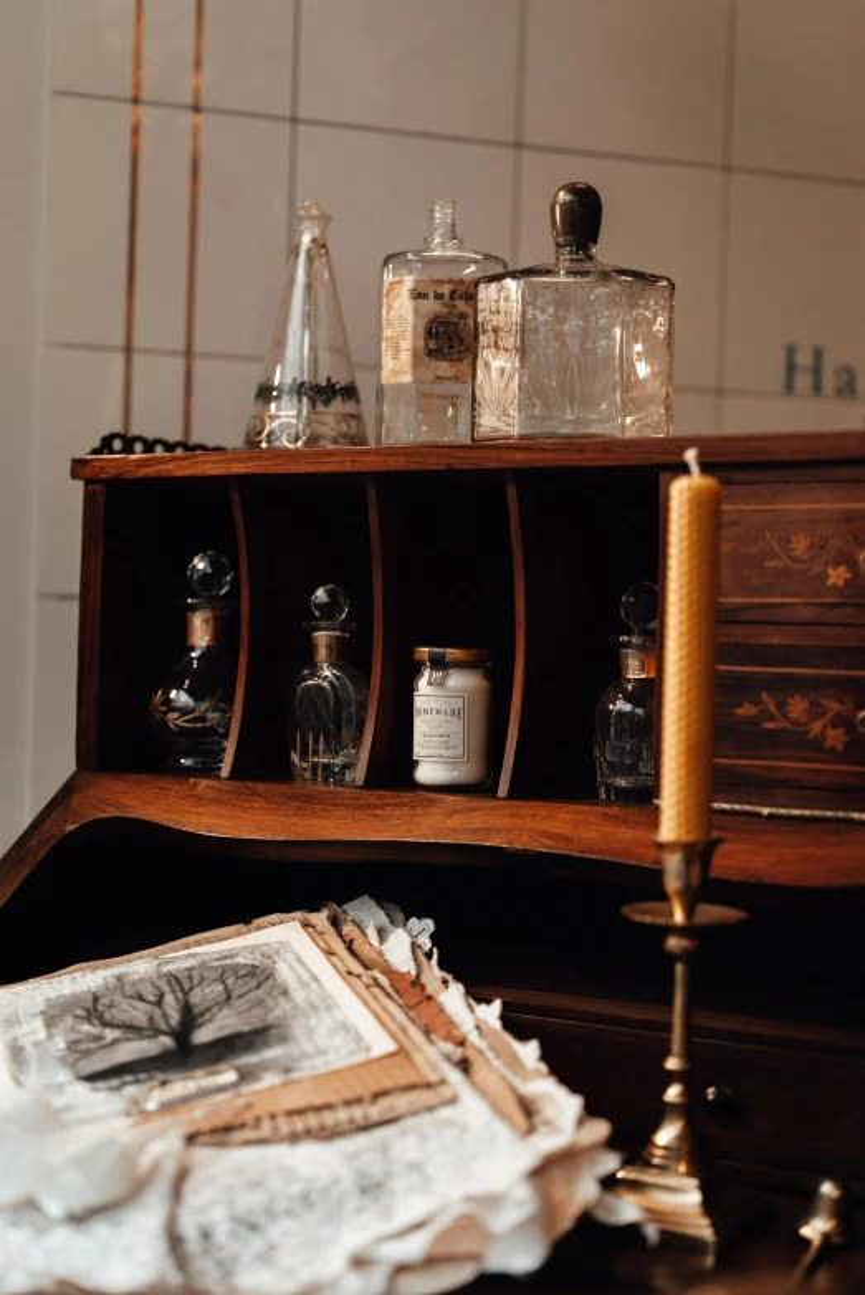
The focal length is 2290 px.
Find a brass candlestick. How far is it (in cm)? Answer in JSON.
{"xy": [673, 1138], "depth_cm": 115.0}
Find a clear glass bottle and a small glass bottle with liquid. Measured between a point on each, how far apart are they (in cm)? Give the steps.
Clear glass bottle: at (574, 341), depth ≈ 135.0 cm
Small glass bottle with liquid: at (430, 336), depth ≈ 140.4 cm
Difference in the image plane ≈ 8.5 cm
Depth difference = 140.4 - 135.0 = 5.4 cm
Straight-line distance = sqrt(difference in the image plane^2 + depth difference^2) = sqrt(8.5^2 + 5.4^2) = 10.1 cm
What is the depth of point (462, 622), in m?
1.43
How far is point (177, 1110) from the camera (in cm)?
114.2
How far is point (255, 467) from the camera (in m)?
1.36
